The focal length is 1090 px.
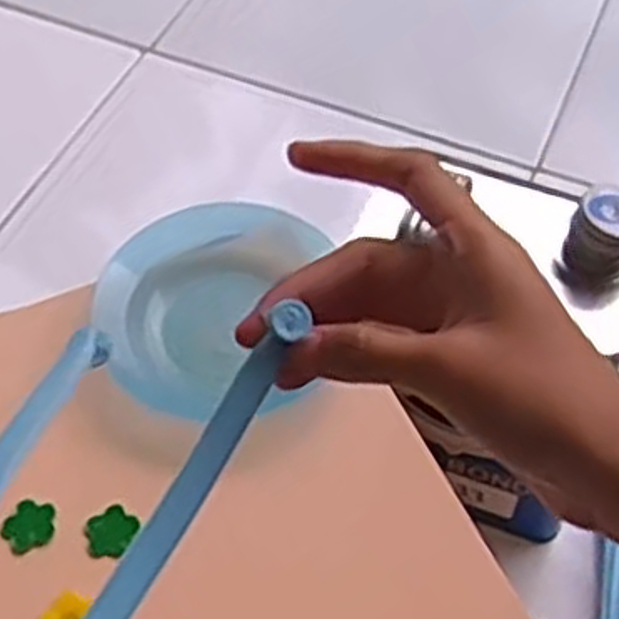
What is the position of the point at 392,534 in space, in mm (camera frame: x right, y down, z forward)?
(38, 101, 501)

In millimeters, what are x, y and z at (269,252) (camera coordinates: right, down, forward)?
(-21, -31, 581)

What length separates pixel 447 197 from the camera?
1.079ft

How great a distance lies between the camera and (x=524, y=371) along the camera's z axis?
302 millimetres

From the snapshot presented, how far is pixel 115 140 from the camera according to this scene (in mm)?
1047

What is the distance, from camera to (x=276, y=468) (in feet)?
1.71

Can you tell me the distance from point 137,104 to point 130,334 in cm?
53.7

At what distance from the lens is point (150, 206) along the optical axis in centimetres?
106.6

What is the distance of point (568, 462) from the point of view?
0.30m

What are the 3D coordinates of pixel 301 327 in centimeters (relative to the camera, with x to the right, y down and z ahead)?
(-0.2, 0.5, 33.0)

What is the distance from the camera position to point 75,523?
51.5cm

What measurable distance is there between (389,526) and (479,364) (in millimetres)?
217

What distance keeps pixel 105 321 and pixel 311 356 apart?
23.7 cm

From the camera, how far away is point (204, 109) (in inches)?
40.71

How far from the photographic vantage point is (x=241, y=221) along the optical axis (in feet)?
1.91
